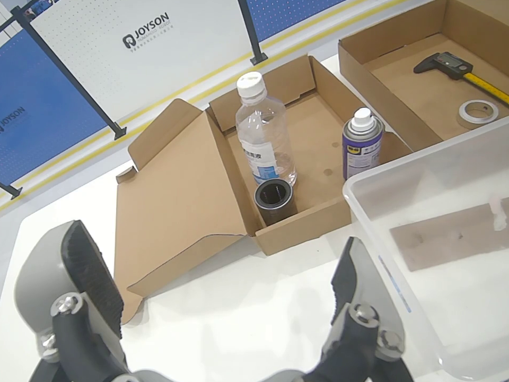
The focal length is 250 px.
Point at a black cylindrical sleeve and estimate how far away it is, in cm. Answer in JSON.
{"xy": [274, 201], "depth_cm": 34.8}
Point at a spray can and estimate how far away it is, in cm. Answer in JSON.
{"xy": [360, 142], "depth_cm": 29.2}
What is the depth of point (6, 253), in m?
2.352
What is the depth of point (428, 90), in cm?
39.4
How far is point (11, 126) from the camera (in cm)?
231.6
